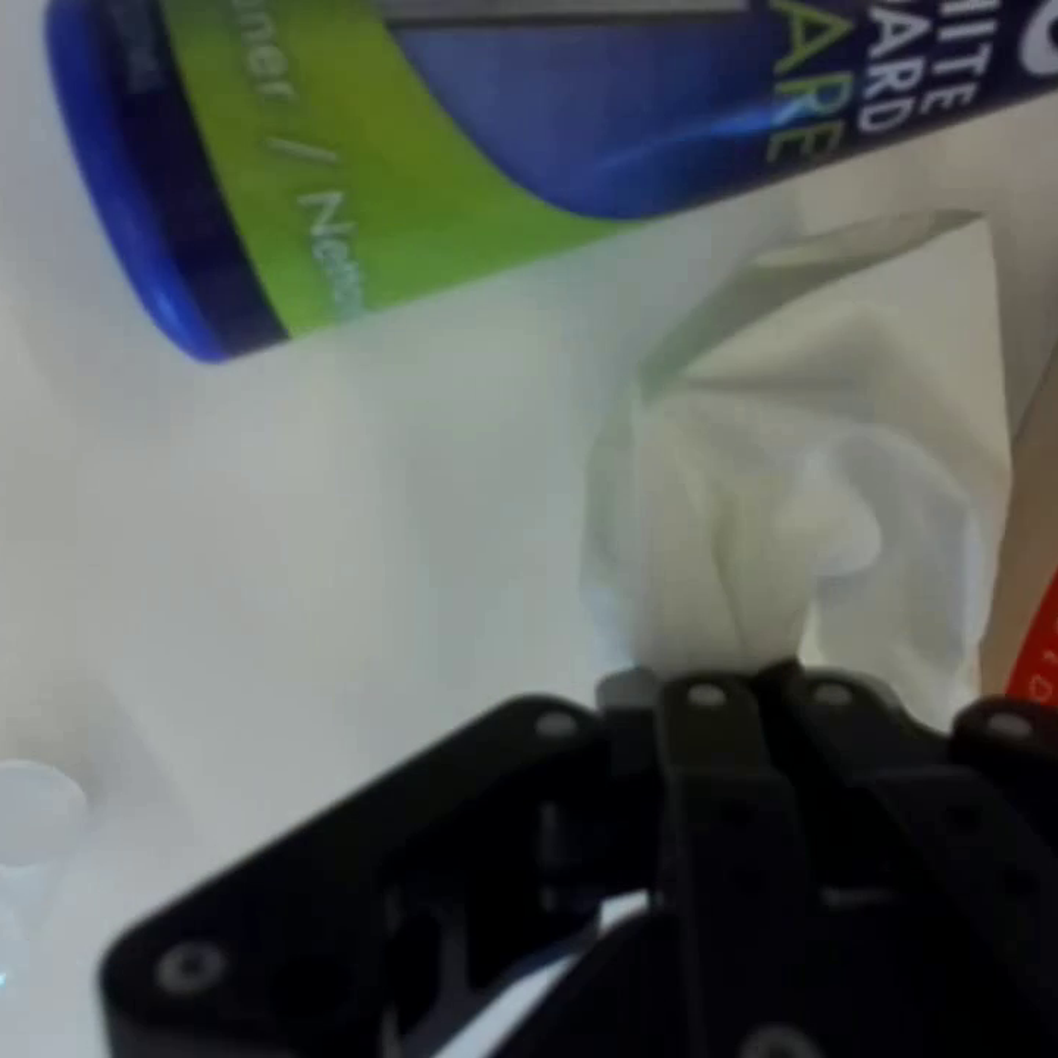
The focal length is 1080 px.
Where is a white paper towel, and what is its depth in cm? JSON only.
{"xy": [797, 512], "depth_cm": 14.9}
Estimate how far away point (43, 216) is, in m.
0.170
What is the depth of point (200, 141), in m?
0.121
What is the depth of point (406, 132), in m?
0.128
